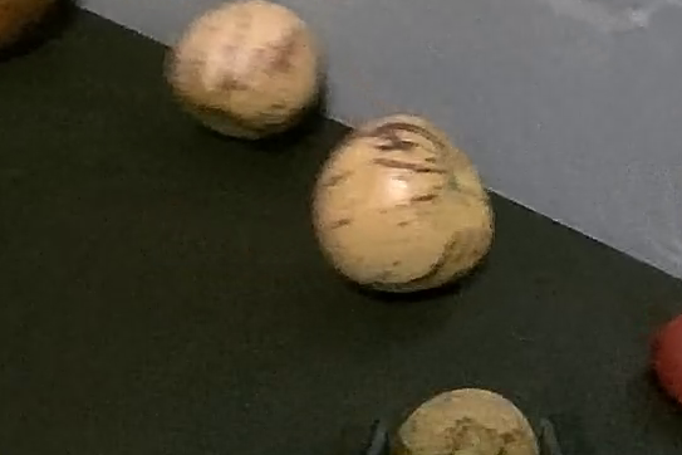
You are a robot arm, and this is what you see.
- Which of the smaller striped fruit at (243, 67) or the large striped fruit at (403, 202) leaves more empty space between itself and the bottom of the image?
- the smaller striped fruit
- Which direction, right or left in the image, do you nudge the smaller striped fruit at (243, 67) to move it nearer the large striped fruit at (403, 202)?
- right
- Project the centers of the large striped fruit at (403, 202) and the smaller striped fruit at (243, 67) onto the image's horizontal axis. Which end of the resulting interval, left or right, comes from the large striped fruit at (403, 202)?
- right
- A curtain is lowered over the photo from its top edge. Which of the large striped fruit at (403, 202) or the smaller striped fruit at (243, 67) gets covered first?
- the smaller striped fruit
